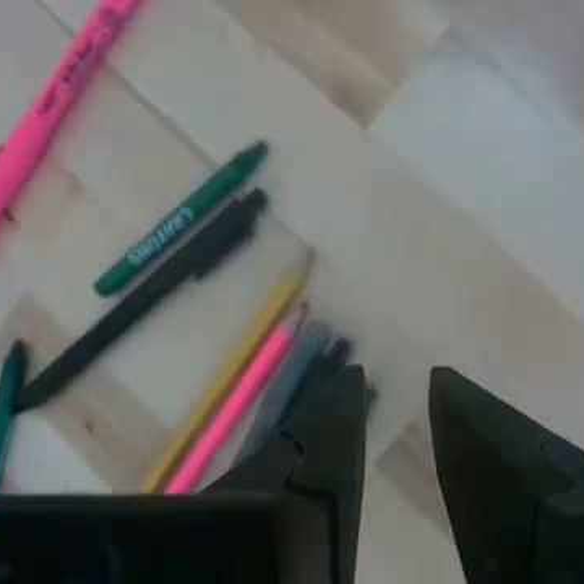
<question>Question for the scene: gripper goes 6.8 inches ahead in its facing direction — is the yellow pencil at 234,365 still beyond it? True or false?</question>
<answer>False</answer>
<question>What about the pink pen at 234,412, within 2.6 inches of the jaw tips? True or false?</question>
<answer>False</answer>
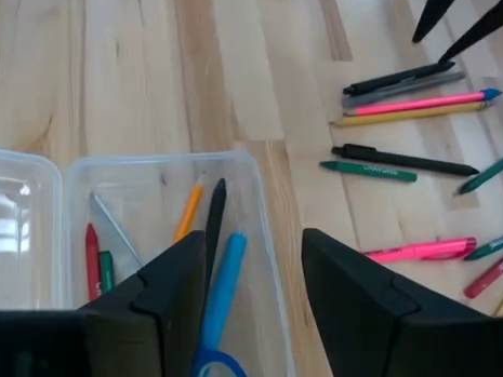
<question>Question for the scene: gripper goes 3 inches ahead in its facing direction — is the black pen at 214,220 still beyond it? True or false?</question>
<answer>True</answer>
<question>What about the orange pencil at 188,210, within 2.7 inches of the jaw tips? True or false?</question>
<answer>False</answer>
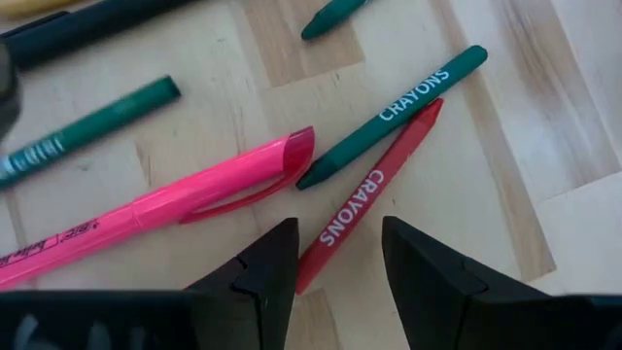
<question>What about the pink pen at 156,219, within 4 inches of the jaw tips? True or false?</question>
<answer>True</answer>
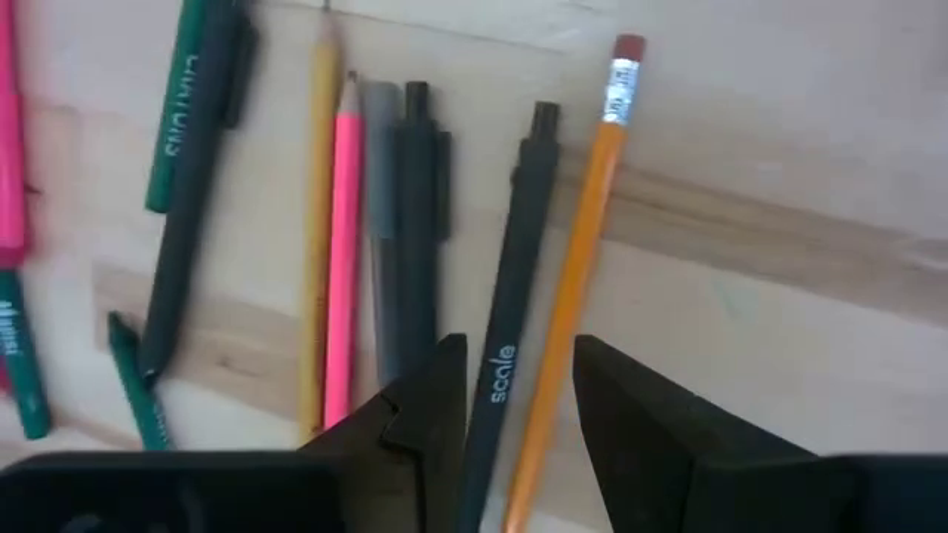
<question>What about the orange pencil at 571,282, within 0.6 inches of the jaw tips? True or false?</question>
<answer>False</answer>
